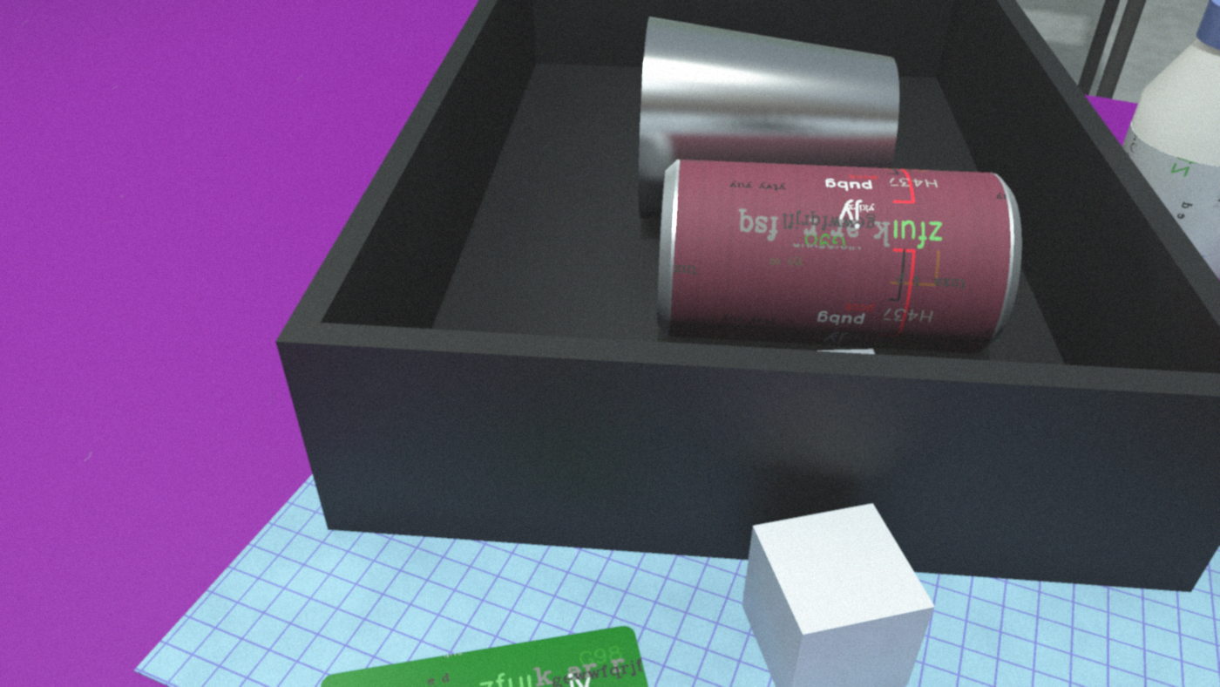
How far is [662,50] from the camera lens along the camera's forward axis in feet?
1.257

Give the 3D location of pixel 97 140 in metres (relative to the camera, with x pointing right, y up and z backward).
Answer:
(-0.276, 0.109, -0.510)

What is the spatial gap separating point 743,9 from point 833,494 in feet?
1.219

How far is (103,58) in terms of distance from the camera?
0.600 meters

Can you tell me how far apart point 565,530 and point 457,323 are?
119 millimetres

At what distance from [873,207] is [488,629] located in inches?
7.33

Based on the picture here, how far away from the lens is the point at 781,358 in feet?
0.802

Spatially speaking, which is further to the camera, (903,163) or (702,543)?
(903,163)

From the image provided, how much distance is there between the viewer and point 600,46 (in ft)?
1.882

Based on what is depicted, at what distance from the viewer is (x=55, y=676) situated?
0.844 feet

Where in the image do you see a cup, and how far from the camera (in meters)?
(759, 104), 0.380 meters

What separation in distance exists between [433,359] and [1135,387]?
0.178 m

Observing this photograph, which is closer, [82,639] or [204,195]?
[82,639]

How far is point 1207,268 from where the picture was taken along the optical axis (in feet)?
0.911

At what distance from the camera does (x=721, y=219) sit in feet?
1.064

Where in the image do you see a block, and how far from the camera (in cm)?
[834,601], 23.4 cm

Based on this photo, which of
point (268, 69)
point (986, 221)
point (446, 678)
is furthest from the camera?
point (268, 69)

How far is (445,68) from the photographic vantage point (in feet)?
1.294

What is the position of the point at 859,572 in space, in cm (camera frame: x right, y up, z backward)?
(6.4, -5.8, -24.1)
